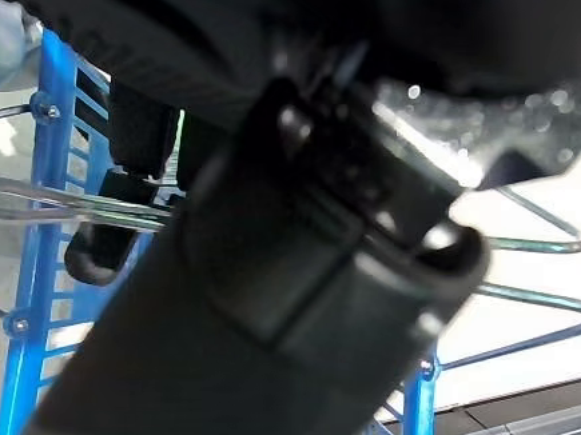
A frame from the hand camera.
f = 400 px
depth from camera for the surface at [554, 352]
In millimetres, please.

752 mm

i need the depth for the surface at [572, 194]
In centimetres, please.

70.4 cm

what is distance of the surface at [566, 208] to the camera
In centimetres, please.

70.6 cm

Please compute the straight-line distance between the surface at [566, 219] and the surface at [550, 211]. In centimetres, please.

4.3 cm

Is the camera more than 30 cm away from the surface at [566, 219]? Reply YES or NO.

YES

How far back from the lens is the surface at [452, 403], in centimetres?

69.5 cm

